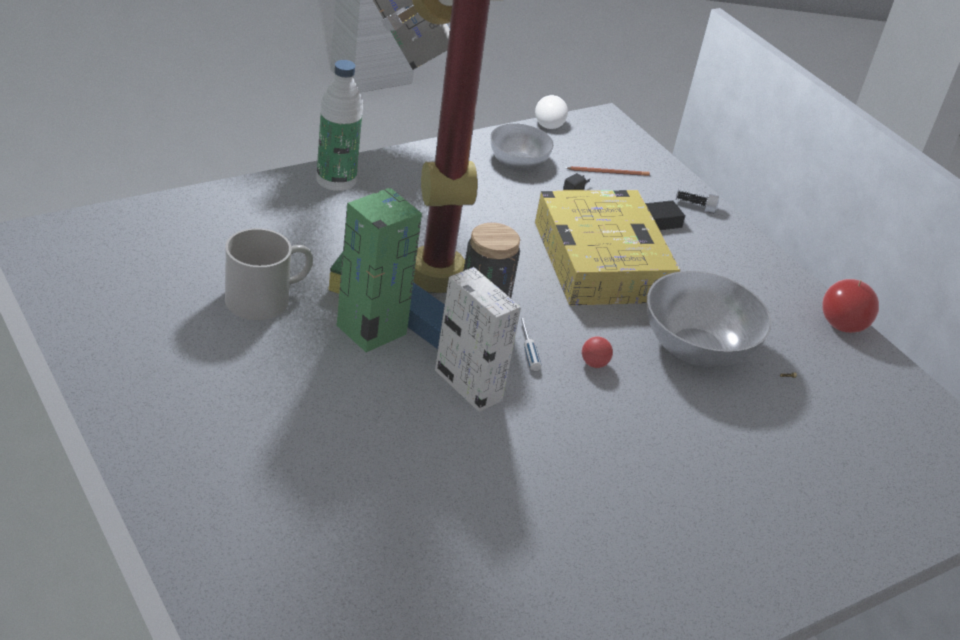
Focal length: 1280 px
Q: Looking at this photo, would you say the bowl at pixel (520, 146) is nearer to the camera than pixel (670, 605)? Format: JSON
A: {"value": false}
Q: what is distance of the box at pixel (378, 268) to the camera
[m] Format: JSON
A: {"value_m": 1.62}
Q: From this vantage point, how far off is the ball at pixel (551, 112) (m)? Format: JSON
A: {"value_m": 2.18}
Q: how far away is the bolt at pixel (700, 200) from the camera in this shot
[m] Format: JSON
A: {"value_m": 2.07}
Q: i need the depth for pixel (909, 383)
[m] Format: JSON
A: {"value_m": 1.81}
